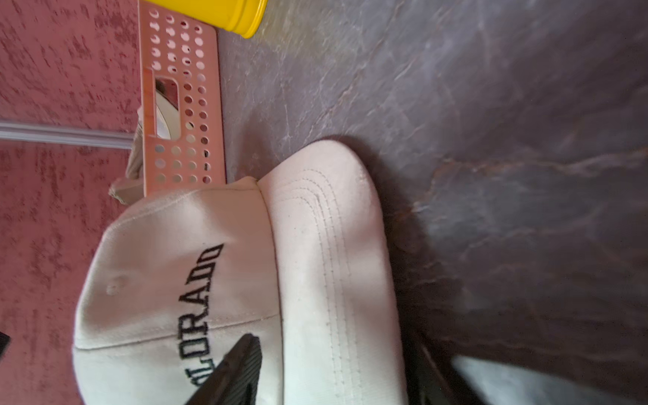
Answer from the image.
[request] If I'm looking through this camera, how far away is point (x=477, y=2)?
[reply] 3.0 in
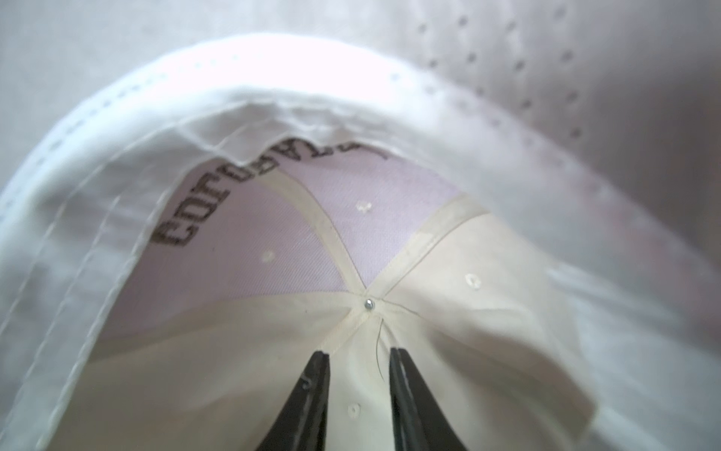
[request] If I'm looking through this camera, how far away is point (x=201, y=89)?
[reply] 1.8 in
